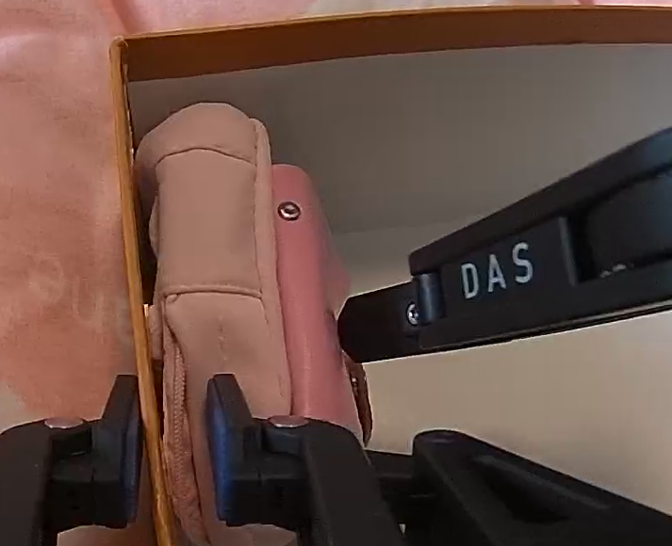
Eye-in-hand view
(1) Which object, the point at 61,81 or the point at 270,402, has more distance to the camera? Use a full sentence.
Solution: Checking the point at 61,81 against the point at 270,402, the farther from the camera turns out to be the point at 61,81.
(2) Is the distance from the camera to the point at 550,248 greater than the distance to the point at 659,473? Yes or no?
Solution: No
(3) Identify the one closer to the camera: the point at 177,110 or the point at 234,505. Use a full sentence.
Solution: Depth-wise, of the point at 177,110 and the point at 234,505, the nearer is the point at 234,505.
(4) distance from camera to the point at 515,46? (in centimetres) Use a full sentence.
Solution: The estimated depth of the point at 515,46 from the camera is 21.8 cm.
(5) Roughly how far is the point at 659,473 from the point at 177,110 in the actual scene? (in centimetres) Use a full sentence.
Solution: Measured in 3D, the distance from the point at 659,473 to the point at 177,110 is 23.4 cm.
